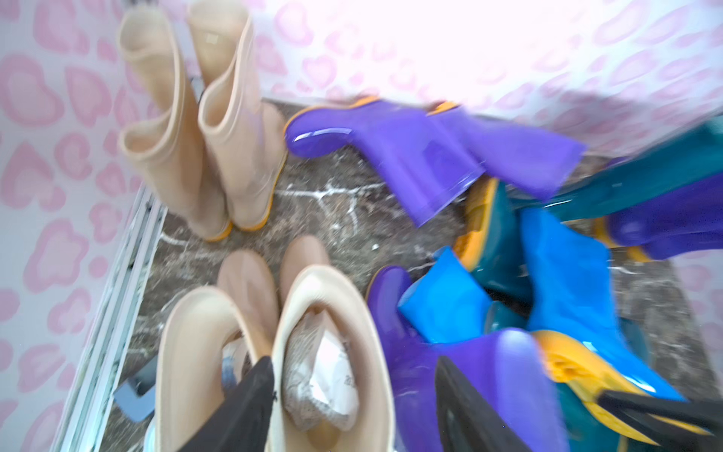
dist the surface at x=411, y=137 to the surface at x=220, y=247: 38 centimetres
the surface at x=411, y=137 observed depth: 46 centimetres
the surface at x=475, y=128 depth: 49 centimetres
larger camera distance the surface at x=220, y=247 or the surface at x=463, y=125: the surface at x=463, y=125
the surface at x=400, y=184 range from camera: 43 centimetres
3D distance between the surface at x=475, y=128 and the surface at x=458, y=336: 36 centimetres
